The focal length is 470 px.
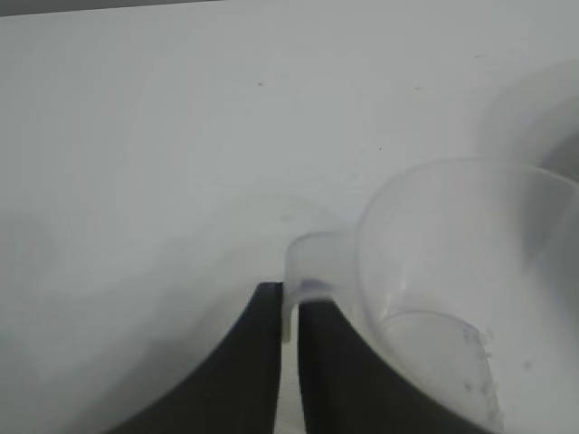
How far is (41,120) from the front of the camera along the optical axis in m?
0.285

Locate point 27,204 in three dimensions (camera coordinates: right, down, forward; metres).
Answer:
(-0.138, -0.001, 0.243)

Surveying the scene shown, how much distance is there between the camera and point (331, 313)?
100 mm

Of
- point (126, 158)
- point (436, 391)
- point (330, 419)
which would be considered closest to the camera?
point (330, 419)

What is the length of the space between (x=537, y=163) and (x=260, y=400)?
21.8cm

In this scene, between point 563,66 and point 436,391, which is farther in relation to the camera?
point 563,66

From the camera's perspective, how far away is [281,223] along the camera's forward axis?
0.228m

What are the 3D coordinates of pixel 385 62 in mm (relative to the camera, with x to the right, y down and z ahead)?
(58, -92, 299)

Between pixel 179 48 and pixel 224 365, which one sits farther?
pixel 179 48

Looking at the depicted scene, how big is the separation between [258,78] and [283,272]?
0.474 ft

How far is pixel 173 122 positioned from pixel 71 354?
14.2 centimetres

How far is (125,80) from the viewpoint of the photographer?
307mm

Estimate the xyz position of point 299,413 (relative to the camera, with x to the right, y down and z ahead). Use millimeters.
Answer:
(2, 75, 170)

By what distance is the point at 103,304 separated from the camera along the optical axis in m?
0.204

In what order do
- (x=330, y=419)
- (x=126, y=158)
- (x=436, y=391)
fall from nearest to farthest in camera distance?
(x=330, y=419) → (x=436, y=391) → (x=126, y=158)

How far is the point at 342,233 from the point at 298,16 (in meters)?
0.191

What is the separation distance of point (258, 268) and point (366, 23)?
8.01 inches

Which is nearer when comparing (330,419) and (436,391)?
(330,419)

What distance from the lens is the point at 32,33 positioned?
34.1 centimetres

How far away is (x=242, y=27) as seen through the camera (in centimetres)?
33.6

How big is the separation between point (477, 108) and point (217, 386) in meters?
0.238

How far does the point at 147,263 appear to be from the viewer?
21.7 cm

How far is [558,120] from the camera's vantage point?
255 mm
